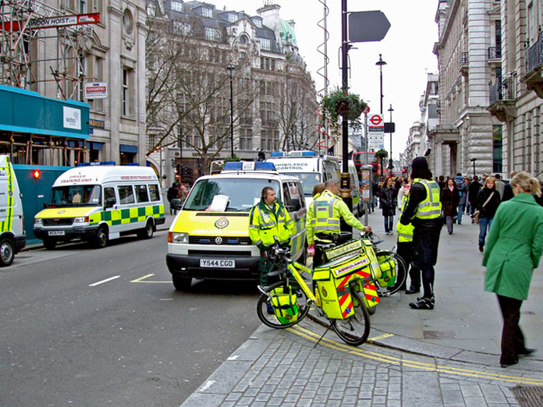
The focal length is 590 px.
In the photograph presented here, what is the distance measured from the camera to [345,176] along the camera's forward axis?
42.4 feet

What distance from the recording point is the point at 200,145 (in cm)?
7599

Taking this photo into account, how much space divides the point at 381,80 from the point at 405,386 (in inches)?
1512

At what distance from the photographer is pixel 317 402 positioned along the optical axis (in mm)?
4663

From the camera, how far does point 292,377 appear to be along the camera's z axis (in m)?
5.29

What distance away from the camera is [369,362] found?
5.70 meters

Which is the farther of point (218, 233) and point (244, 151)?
point (244, 151)

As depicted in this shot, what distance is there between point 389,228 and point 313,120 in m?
50.6

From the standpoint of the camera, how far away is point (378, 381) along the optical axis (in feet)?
16.8

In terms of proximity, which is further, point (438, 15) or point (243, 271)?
point (438, 15)

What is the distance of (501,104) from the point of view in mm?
26550

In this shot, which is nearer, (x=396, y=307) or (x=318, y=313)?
(x=318, y=313)

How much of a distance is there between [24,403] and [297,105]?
5920cm

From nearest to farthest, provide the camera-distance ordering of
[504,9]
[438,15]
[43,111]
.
[43,111] → [504,9] → [438,15]

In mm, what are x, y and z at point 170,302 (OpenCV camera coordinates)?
(-1518, 1495, 8918)

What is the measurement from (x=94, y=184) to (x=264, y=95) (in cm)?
5260

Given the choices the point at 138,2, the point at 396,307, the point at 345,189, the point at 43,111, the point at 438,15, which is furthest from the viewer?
the point at 438,15

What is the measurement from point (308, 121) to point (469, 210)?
3874 cm

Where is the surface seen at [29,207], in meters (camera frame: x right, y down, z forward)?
(-7.57, 0.11, 18.52)

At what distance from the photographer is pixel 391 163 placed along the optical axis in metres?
54.3

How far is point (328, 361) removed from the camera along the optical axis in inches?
229

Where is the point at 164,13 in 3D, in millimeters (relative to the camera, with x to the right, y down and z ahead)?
(-9951, -17619, 55048)

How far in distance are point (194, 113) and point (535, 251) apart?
159 ft
